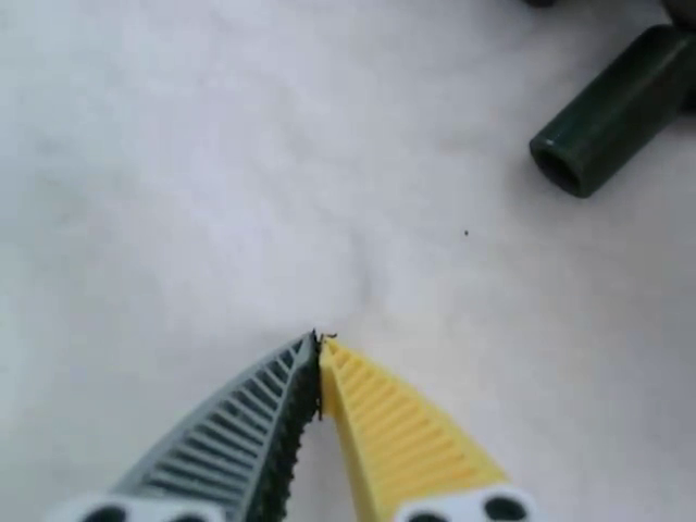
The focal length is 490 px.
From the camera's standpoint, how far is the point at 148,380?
14.6 cm

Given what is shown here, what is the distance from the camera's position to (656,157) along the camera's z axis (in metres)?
0.139

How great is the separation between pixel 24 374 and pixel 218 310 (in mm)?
62

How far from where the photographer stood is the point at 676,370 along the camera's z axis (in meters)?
0.132

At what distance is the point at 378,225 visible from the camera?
144mm

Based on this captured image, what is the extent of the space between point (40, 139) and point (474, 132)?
5.31 inches

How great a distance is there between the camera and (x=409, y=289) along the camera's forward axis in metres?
0.142

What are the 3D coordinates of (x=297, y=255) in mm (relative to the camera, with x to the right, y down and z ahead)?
(-15, -3, 146)

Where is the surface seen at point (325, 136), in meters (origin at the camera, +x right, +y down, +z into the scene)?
(-0.007, -0.038, 0.147)

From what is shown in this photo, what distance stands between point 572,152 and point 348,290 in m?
0.070

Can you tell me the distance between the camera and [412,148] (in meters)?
0.145

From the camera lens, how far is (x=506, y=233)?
141mm

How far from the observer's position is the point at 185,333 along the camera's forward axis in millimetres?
147

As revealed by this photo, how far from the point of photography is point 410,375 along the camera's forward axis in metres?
0.140

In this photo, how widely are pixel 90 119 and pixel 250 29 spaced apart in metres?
0.058

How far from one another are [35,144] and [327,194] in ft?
0.312

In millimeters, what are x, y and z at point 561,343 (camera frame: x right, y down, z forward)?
(59, 22, 137)

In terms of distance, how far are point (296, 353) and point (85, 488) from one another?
8.4cm
